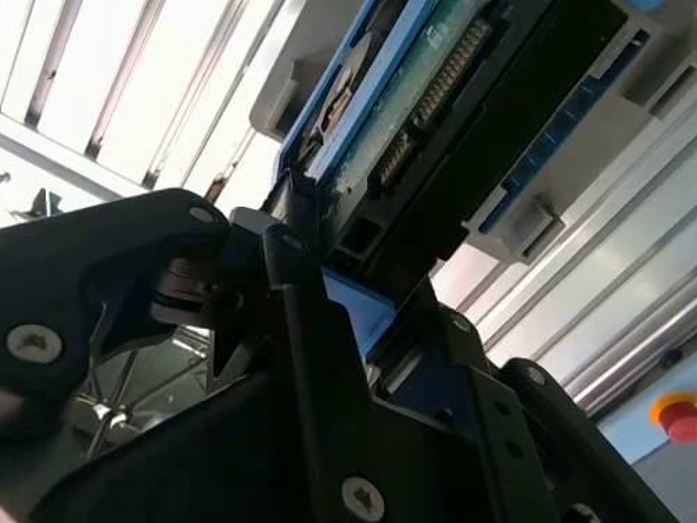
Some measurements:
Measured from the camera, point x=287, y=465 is 2.8 inches away.
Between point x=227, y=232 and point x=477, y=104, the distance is 2.2 inches.
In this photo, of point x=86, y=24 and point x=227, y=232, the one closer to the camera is point x=227, y=232.
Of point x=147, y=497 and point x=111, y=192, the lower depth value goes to point x=147, y=497.
